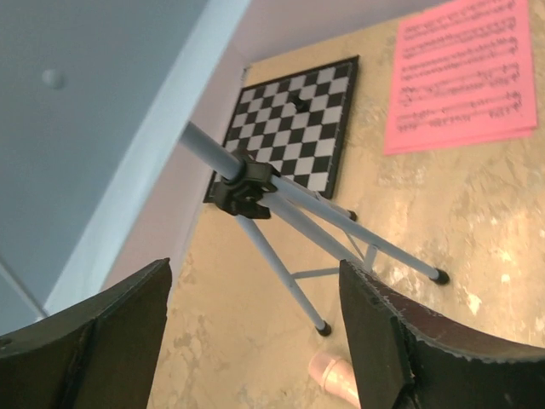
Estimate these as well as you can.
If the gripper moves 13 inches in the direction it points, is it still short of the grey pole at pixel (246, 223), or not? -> No
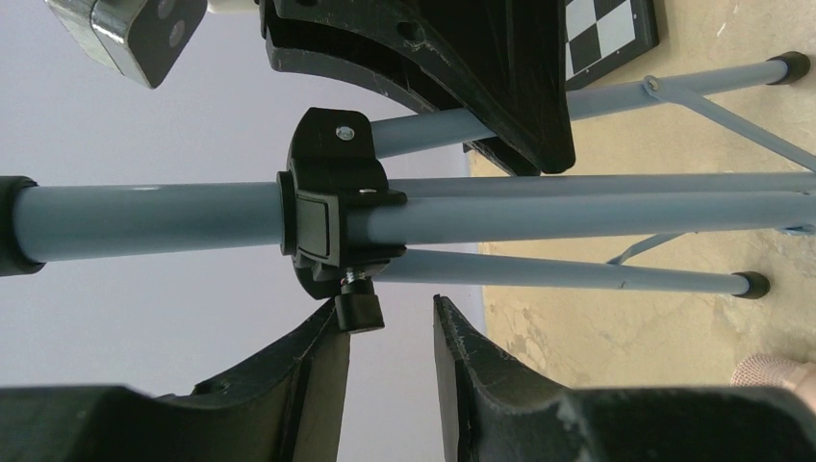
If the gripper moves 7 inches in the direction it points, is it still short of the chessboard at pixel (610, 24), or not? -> Yes
